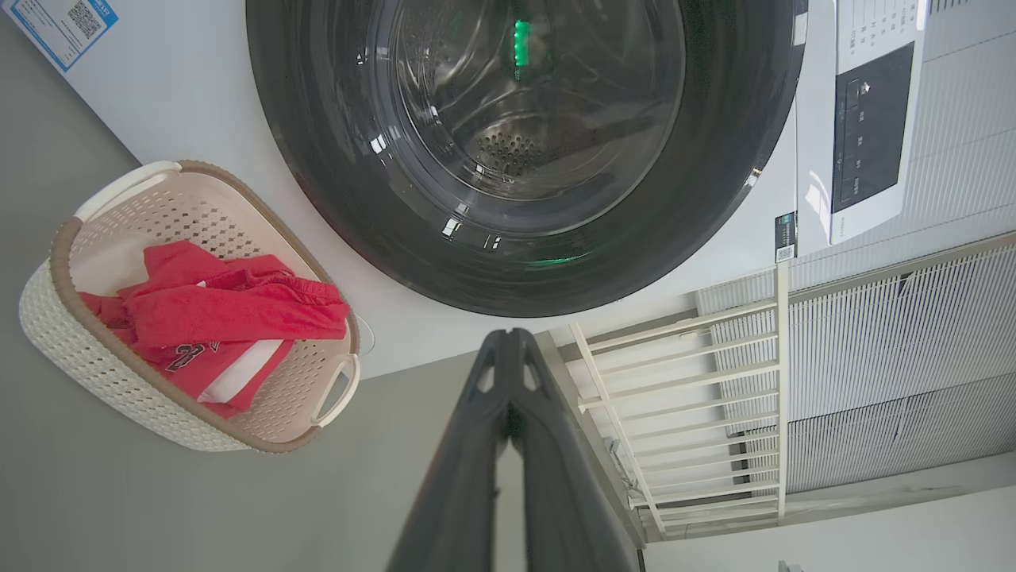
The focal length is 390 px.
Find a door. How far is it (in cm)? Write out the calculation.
Pixel: (731, 160)
Edge pixels: (284, 158), (768, 158)
Span in the image = 768 - 284 = 484 px
Actual span ≈ 46.3 cm
Depth = focal length · actual span / span in the image = 390 · 46.3 / 484 = 37.3 cm
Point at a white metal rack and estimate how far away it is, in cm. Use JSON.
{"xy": [682, 380], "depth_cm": 165.5}
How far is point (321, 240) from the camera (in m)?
0.488
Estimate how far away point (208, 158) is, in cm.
45.3
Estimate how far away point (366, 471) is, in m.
0.693
